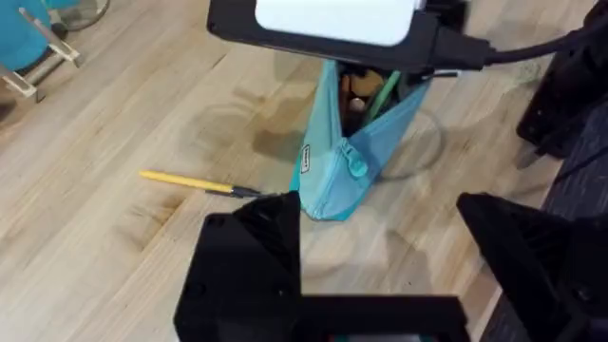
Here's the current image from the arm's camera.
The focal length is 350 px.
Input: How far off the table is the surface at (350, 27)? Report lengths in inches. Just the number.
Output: 10.3
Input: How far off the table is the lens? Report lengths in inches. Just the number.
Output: 15.8
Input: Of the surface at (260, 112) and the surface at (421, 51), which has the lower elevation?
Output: surface at (260, 112)
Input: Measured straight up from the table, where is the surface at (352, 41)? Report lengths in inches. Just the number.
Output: 10.0
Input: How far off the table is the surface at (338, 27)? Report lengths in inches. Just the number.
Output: 10.2
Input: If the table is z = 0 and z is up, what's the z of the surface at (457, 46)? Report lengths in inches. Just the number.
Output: 10.4
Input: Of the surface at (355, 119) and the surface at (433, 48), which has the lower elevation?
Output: surface at (355, 119)
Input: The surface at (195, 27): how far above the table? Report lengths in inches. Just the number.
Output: 0.0
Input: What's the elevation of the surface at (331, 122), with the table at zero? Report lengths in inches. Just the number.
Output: 3.6
